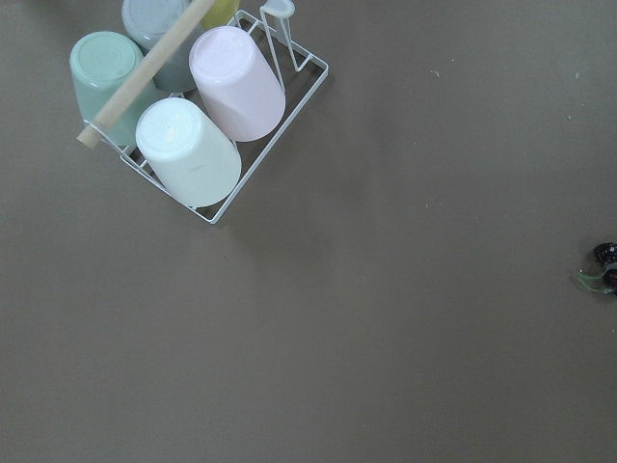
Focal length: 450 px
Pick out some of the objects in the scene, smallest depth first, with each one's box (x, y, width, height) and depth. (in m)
wooden stick: [77, 0, 138, 149], 0.360 m
white plastic cup: [136, 98, 105, 109], 0.361 m
light green cup: [69, 32, 92, 114], 0.371 m
white plastic cup: [189, 26, 96, 116], 0.372 m
white plastic cup: [121, 0, 82, 93], 0.377 m
white wire rack: [84, 10, 245, 214], 0.508 m

